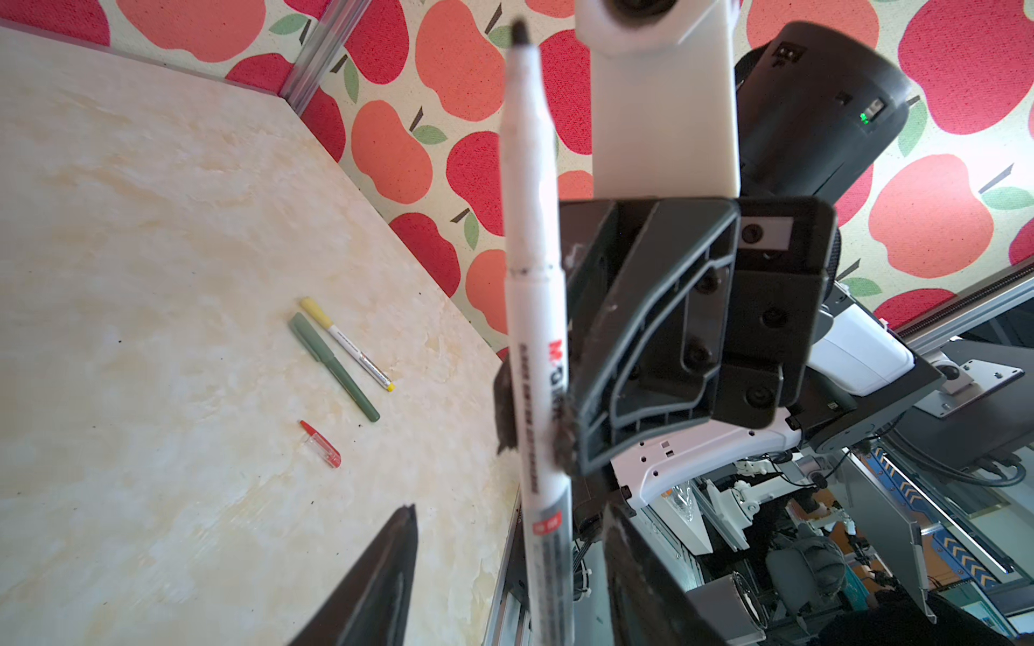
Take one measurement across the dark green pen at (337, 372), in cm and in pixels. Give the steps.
True size ≈ 13.6 cm
Opposite edges: (293, 317), (376, 420)
Size in the image = sqrt((376 - 293)^2 + (420 - 317)^2) = 132 px
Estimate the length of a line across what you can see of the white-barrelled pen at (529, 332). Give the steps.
True size ≈ 1.0 cm
Opposite edges: (508, 334), (566, 331)
Size in the image = sqrt((566 - 508)^2 + (334 - 331)^2) = 58 px
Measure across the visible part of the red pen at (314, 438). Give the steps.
True size ≈ 5.1 cm
Opposite edges: (299, 424), (340, 464)
Size in the image = sqrt((340 - 299)^2 + (464 - 424)^2) = 57 px
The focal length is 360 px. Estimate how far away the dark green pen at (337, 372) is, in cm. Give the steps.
Depth = focal length * true size / size in the image = 360 * 13.6 / 132 = 37.1 cm
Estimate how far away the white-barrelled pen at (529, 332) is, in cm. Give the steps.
Depth = focal length * true size / size in the image = 360 * 1.0 / 58 = 6.2 cm
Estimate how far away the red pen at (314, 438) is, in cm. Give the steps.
Depth = focal length * true size / size in the image = 360 * 5.1 / 57 = 32.2 cm
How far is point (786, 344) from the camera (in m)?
0.113
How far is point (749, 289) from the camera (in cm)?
11.4
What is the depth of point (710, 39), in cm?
9.9
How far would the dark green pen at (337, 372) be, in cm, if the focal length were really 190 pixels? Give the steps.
Depth = focal length * true size / size in the image = 190 * 13.6 / 132 = 19.6 cm
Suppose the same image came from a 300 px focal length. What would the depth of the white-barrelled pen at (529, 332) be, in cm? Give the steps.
Depth = focal length * true size / size in the image = 300 * 1.0 / 58 = 5.2 cm
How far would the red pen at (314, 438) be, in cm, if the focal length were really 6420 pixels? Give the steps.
Depth = focal length * true size / size in the image = 6420 * 5.1 / 57 = 574.4 cm
